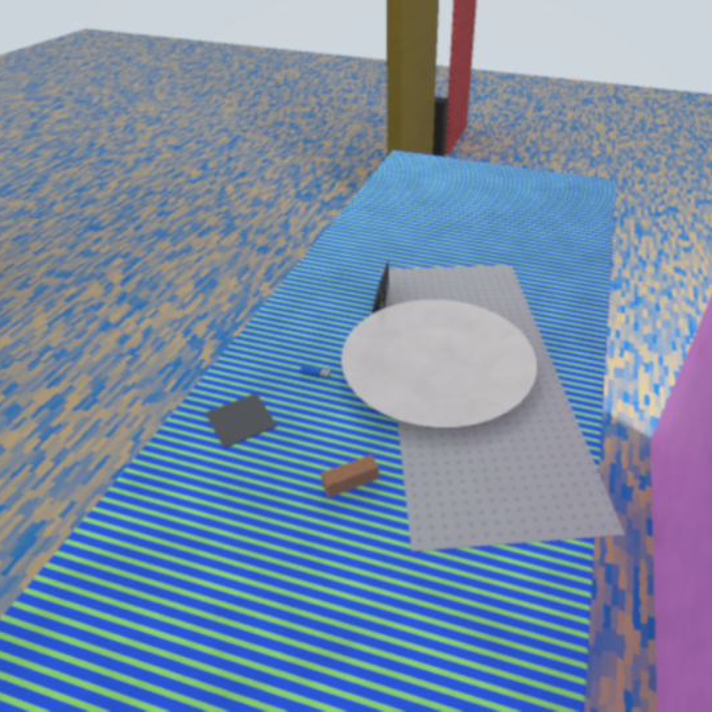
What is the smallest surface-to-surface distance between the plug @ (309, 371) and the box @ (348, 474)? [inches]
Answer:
6.3
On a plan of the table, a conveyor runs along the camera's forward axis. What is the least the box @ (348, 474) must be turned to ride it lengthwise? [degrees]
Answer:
70
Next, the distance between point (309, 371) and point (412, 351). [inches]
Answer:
5.8
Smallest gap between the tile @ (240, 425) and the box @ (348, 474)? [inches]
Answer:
4.3
